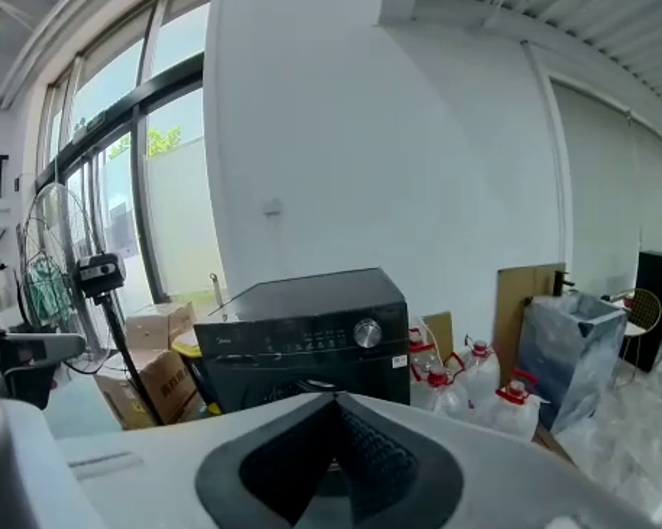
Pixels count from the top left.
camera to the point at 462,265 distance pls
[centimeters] approx. 118 cm
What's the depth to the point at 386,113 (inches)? approx. 43 in
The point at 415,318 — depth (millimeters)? approx. 1228 mm
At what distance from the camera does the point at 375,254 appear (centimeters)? approx. 121 cm
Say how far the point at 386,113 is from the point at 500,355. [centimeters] approx. 172 cm
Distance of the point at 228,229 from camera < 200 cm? yep
